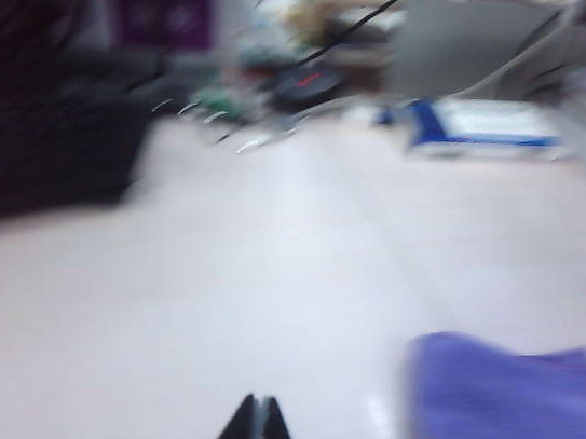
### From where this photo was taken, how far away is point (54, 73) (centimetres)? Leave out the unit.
49

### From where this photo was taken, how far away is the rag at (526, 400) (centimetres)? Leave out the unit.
29

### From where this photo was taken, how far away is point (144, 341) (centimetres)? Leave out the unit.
32

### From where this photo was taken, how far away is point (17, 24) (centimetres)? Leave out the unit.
45

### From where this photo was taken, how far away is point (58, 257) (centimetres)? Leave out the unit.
38

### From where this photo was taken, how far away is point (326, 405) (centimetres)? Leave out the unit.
30

